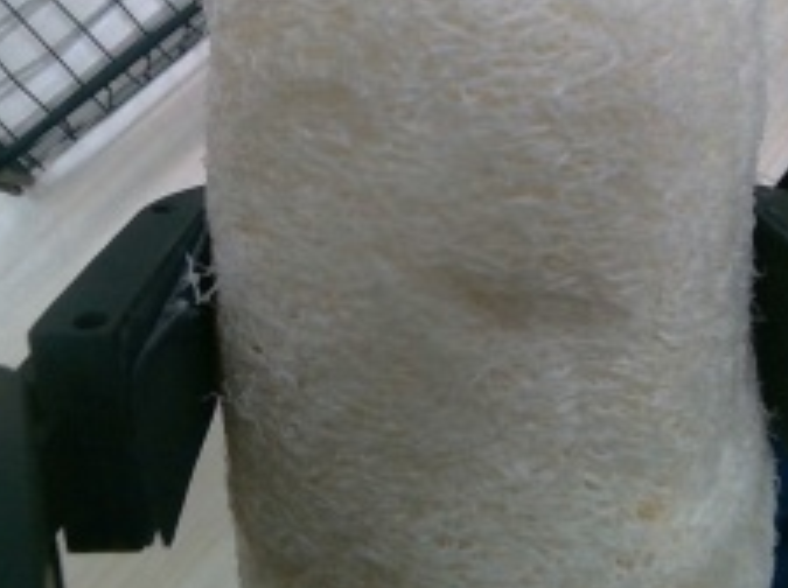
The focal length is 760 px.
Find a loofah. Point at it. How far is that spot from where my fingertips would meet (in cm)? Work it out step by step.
Where the fingertips would meet: pixel (471, 236), depth ≈ 11.4 cm
Loofah: pixel (485, 36), depth ≈ 6.4 cm
Ahead = object depth - fingertip depth = 6.4 - 11.4 = -5.0 cm
Right of the fingertips ≈ -0.3 cm
Down from the fingertips ≈ -2.0 cm
Straight-line distance = √(ahead² + right² + down²) = √((-5.0)² + (-0.3)² + (-2.0)²) = 5.4 cm
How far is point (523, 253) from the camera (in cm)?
6.8
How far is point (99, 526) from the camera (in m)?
0.069
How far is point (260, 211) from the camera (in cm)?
7.3
